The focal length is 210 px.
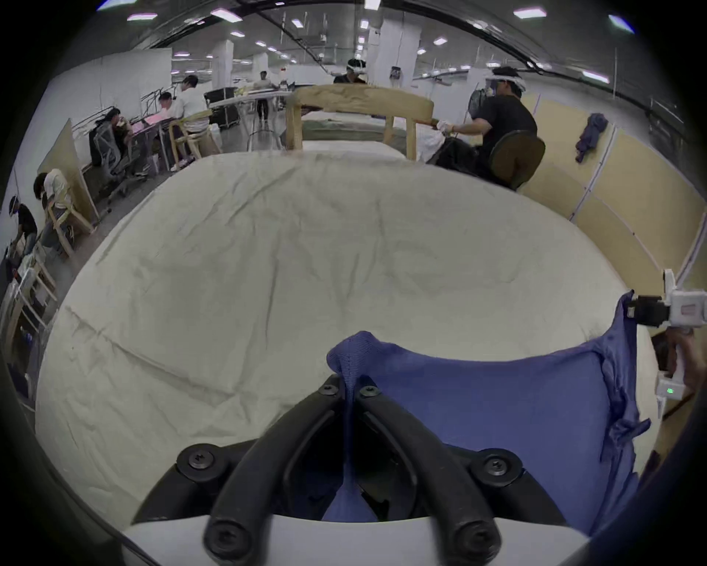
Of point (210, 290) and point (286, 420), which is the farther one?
point (210, 290)

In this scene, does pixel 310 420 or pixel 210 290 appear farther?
pixel 210 290

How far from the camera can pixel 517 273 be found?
301 millimetres

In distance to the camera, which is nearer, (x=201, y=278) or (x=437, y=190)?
(x=201, y=278)

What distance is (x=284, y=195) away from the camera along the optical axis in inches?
14.34

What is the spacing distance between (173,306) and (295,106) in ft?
2.21

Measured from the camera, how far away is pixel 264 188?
0.38 meters

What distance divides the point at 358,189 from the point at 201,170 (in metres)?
0.49

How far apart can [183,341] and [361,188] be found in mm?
413

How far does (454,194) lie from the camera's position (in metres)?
0.48

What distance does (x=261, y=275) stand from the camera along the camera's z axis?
23.4 centimetres

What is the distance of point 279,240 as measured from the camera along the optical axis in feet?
0.91

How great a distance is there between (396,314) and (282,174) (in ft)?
1.39

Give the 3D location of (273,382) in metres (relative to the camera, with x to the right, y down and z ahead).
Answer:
(-0.071, 0.086, 0.162)

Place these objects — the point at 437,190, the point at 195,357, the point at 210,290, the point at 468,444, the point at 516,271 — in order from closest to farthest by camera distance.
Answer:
the point at 468,444
the point at 195,357
the point at 210,290
the point at 516,271
the point at 437,190

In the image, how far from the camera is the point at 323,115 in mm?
1481

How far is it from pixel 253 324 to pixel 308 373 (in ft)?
0.25

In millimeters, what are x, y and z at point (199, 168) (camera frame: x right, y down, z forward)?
(-489, -364, 476)

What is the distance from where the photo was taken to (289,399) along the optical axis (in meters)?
0.15

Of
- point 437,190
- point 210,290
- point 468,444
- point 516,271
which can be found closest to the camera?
point 468,444

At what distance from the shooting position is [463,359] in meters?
0.19

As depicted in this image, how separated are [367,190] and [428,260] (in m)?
0.22

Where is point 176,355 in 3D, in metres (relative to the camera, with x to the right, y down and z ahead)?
(-0.181, 0.072, 0.155)
